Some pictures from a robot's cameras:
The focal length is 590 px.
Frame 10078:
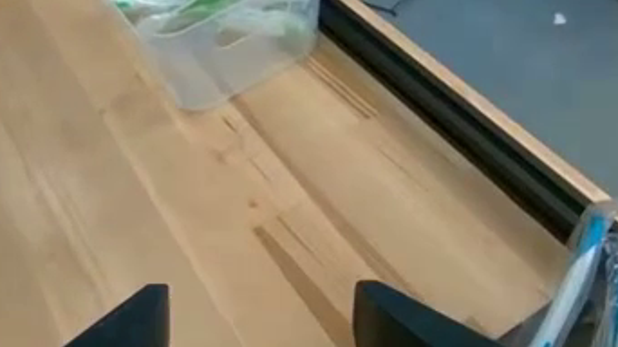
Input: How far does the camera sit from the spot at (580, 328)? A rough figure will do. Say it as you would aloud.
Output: twenty-six centimetres
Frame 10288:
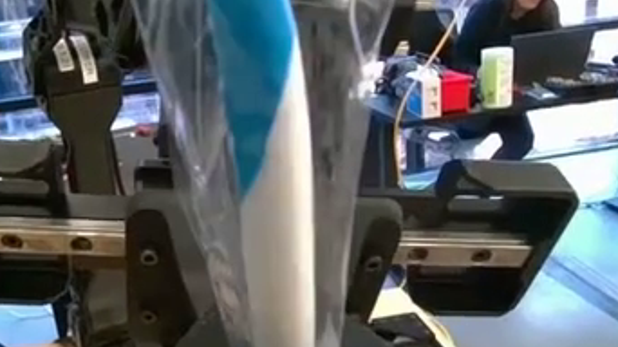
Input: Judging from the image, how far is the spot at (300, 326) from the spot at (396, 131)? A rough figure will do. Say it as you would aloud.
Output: two hundred forty-two centimetres
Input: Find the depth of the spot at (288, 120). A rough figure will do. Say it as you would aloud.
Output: seven centimetres
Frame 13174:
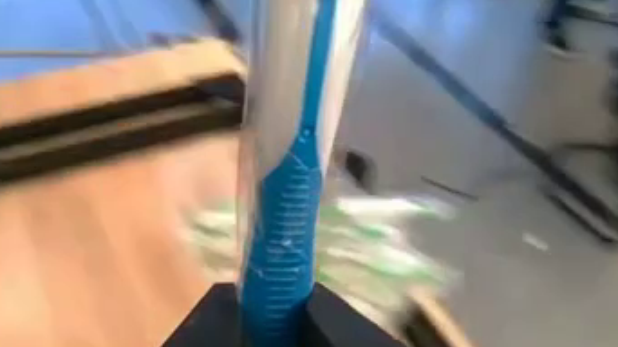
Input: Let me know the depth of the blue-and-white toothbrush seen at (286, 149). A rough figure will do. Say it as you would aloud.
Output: eight centimetres
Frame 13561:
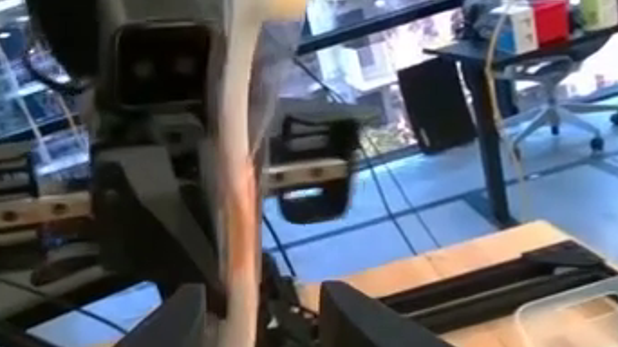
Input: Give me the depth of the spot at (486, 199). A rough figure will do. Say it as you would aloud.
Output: three hundred eight centimetres
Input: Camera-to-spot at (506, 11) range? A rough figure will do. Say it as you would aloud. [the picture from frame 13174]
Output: two hundred ninety centimetres
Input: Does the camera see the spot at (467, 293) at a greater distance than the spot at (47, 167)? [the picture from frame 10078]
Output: no
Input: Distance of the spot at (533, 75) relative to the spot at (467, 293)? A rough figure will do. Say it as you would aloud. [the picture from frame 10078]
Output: one hundred thirty-seven centimetres
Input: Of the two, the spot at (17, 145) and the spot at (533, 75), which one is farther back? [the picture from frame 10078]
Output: the spot at (533, 75)
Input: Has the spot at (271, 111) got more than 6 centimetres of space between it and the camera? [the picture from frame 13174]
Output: yes
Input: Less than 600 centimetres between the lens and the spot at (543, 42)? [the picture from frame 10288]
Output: yes
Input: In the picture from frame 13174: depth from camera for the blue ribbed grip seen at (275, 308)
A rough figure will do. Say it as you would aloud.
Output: nine centimetres
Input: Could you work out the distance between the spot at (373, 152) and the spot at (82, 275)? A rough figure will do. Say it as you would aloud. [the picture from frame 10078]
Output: twenty-one centimetres
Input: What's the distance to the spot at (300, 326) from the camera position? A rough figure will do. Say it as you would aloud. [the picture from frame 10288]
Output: seven centimetres
